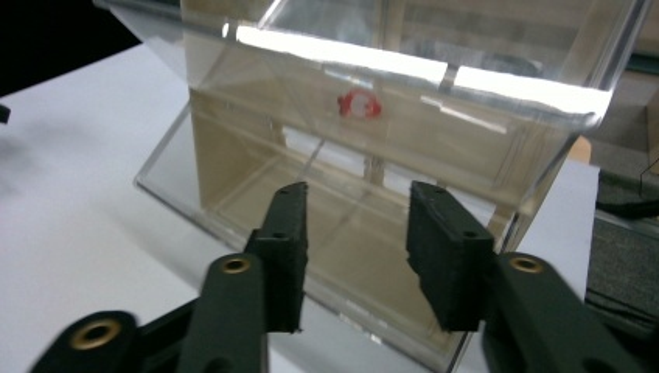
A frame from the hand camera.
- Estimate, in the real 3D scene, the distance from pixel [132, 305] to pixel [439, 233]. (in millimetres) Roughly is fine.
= 286
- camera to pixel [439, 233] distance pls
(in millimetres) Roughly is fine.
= 78
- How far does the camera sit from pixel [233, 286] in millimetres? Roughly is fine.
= 62
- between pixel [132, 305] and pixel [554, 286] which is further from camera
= pixel [132, 305]
